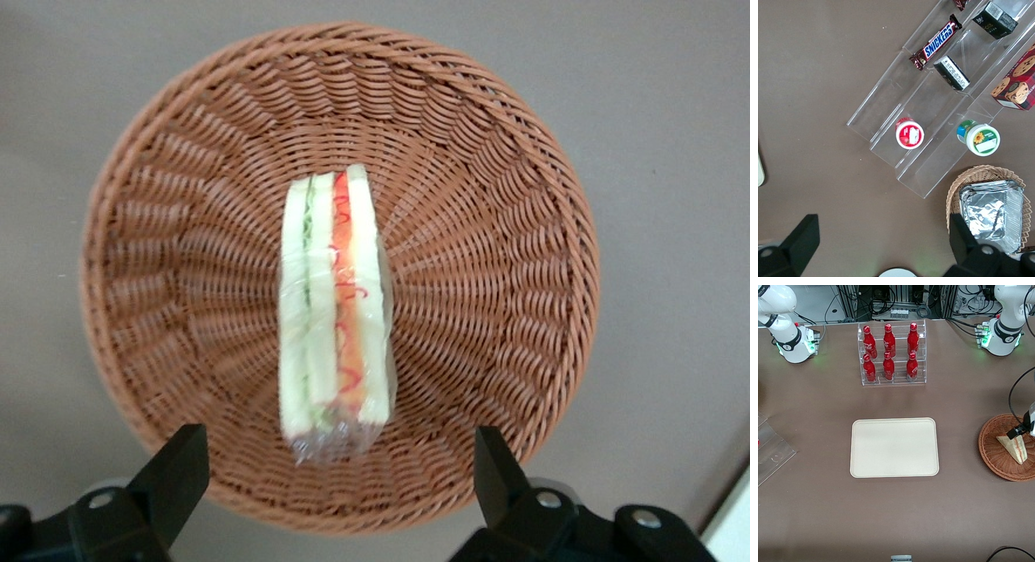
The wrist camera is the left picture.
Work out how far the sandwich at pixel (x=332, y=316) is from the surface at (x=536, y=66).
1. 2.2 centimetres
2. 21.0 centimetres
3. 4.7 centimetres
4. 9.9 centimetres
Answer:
2
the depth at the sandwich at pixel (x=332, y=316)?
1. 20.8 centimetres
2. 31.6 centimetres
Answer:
1
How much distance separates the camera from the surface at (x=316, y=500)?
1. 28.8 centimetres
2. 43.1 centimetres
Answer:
1
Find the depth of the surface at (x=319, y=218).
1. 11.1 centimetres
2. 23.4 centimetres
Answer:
2
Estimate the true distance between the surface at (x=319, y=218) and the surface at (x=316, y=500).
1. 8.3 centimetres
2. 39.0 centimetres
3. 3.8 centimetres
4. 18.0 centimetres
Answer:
4
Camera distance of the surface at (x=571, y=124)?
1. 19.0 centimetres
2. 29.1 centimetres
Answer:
2
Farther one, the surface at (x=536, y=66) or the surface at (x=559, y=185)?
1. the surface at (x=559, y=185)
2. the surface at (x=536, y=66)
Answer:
2
